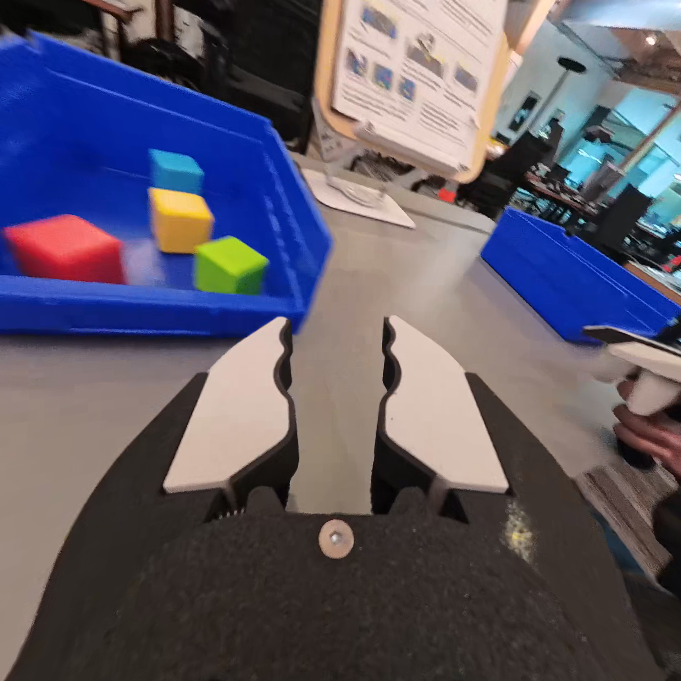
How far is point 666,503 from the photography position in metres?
0.289

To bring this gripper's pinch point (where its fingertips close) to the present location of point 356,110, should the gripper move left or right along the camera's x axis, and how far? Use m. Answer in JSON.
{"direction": "right", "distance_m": 0.024}

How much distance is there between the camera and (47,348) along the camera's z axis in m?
0.176

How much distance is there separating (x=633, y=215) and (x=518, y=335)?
2.409m

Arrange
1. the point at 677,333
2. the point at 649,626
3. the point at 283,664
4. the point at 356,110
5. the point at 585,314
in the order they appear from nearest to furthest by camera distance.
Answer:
the point at 283,664 < the point at 649,626 < the point at 356,110 < the point at 585,314 < the point at 677,333

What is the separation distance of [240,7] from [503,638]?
2.008m

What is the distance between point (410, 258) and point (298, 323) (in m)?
0.331

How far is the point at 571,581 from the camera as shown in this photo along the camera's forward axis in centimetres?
4.7

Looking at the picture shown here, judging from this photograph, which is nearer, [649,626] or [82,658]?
[82,658]

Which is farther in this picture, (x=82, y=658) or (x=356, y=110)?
(x=356, y=110)

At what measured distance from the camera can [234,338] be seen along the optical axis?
0.232 m

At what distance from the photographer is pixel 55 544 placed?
12.3 cm

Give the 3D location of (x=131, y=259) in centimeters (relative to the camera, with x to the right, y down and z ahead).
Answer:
(-18.2, -7.1, 24.9)

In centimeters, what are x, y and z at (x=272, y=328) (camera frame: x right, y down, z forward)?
(-2.7, -0.5, 11.5)

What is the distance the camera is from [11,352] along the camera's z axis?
0.551ft

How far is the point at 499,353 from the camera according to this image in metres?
0.372

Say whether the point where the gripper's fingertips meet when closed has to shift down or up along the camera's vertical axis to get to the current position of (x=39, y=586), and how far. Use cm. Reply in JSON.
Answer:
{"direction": "down", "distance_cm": 10.8}

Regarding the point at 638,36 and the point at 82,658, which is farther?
the point at 638,36

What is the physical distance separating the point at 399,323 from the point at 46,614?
0.114 metres

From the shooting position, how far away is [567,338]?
47.2cm

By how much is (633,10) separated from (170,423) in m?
6.294

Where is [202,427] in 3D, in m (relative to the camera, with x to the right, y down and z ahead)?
(-0.035, 0.022, 0.074)

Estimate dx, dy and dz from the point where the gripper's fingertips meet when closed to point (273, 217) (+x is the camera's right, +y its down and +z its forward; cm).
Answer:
(-6.7, -11.5, 14.7)

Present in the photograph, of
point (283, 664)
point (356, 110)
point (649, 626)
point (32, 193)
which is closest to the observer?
point (283, 664)

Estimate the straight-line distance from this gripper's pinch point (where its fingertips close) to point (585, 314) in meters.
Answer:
0.489

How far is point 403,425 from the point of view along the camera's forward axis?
7.5cm

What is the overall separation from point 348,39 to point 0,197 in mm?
422
